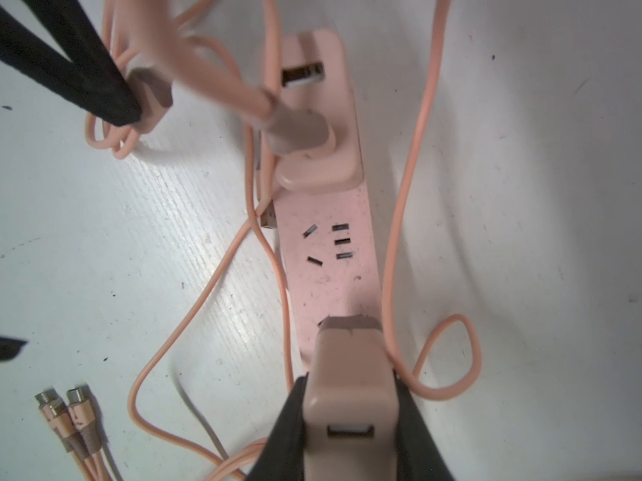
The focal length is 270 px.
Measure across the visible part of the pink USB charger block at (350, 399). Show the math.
True size: about 2.5 cm
Opposite edges: (303, 399), (397, 399)
Apparent size = 397 - 303 = 94 px
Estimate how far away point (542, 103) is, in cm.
14.9
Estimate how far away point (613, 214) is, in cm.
15.7
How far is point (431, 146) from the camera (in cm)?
15.0
